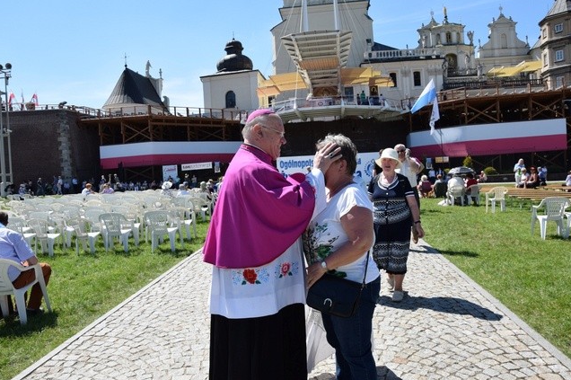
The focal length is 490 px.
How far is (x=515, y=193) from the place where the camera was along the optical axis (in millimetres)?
17248

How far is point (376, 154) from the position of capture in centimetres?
1183

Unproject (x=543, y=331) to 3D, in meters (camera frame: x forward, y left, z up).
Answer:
(5.05, -2.65, -1.45)

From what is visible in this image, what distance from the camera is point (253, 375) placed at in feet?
10.2

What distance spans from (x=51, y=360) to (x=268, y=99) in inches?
1900

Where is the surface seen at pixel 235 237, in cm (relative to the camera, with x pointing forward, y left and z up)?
(299, 30, -29)

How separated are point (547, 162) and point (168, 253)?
35.2 metres

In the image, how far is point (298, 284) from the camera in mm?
3268

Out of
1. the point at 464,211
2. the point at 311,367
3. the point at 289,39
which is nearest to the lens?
the point at 311,367

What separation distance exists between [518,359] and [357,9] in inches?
2161

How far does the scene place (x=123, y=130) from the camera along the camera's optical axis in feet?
131

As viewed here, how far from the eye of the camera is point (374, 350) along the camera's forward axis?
472 cm

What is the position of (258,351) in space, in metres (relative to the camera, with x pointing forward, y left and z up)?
(3.11, 0.17, -1.03)

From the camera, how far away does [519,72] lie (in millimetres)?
63799

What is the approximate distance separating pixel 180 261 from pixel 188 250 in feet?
5.08

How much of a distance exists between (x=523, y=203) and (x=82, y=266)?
645 inches

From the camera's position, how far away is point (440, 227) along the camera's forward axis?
13.5 metres

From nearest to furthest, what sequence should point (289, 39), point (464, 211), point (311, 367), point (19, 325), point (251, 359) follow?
point (251, 359) < point (311, 367) < point (19, 325) < point (464, 211) < point (289, 39)

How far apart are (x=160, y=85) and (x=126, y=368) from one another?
69675 millimetres

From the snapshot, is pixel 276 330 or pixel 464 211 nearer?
pixel 276 330

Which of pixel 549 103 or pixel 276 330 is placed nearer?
pixel 276 330

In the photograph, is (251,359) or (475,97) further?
(475,97)

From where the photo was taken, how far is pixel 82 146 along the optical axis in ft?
134
